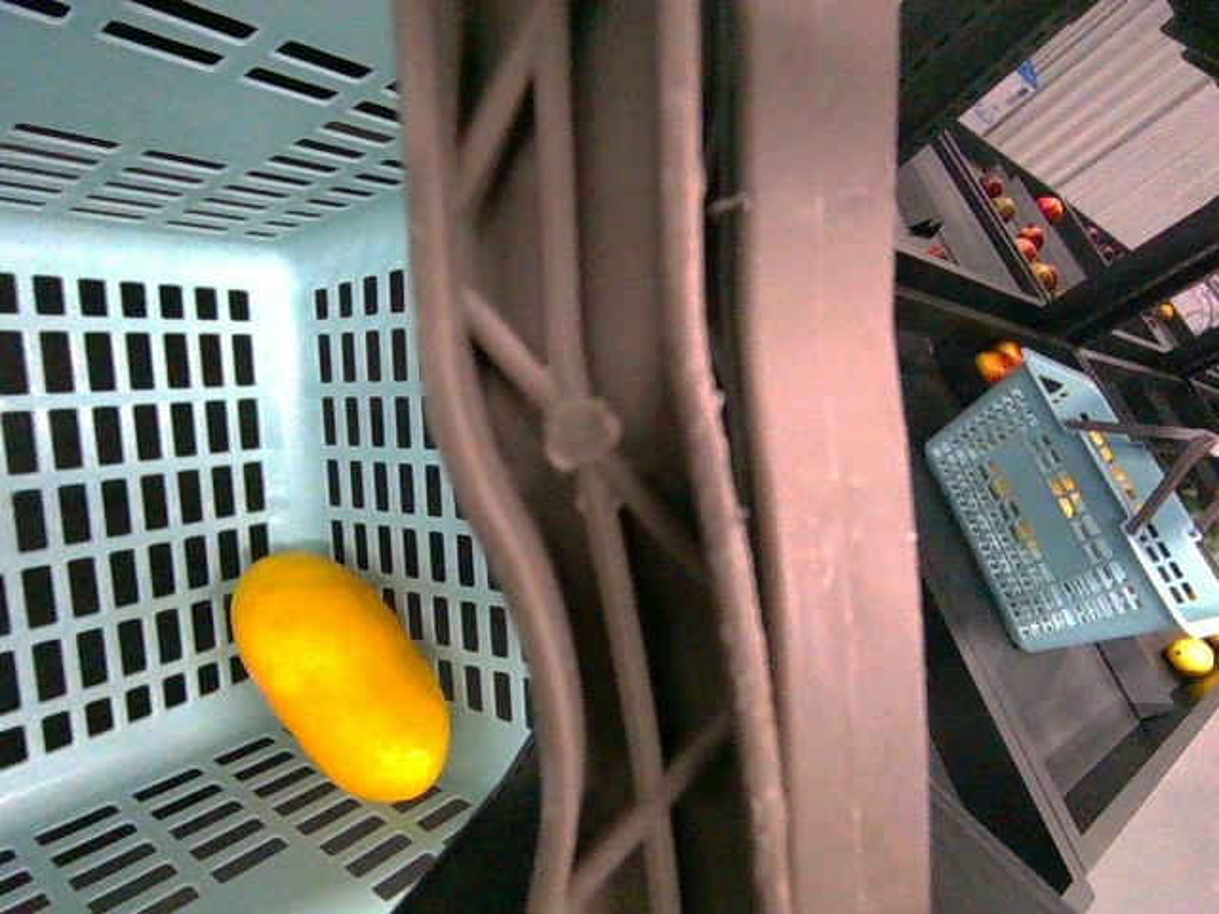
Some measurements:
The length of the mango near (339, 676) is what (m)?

0.109m

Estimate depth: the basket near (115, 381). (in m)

0.279m

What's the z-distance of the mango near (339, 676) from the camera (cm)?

27.2cm

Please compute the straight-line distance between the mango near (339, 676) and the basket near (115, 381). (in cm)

13.7cm

